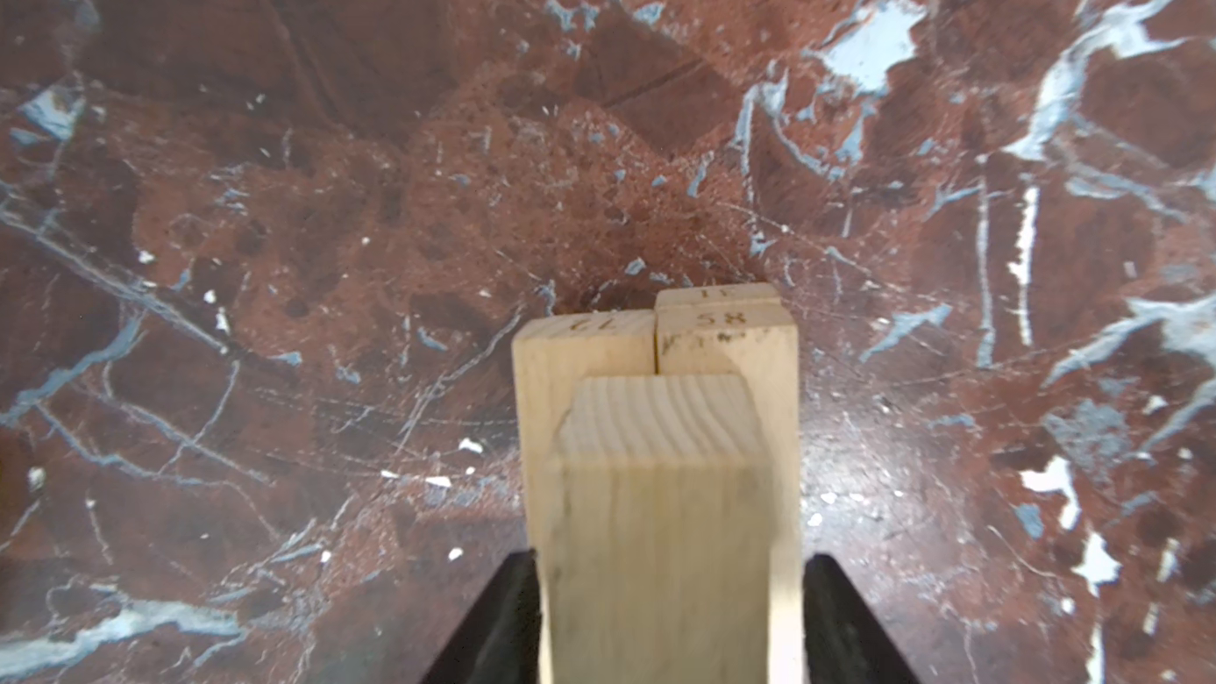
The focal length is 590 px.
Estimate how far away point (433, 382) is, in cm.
13.4
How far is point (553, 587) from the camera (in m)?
0.08
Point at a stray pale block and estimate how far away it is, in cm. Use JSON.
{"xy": [743, 336], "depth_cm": 10.2}
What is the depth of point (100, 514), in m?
0.14
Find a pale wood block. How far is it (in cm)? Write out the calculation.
Pixel: (656, 562)
Edge pixels: (544, 579), (768, 579)
Apparent size = 768 - 544 = 224 px
True size ≈ 2.9 cm
Distance from the camera = focal length · true size / apparent size = 590 · 2.9 / 224 = 7.6 cm
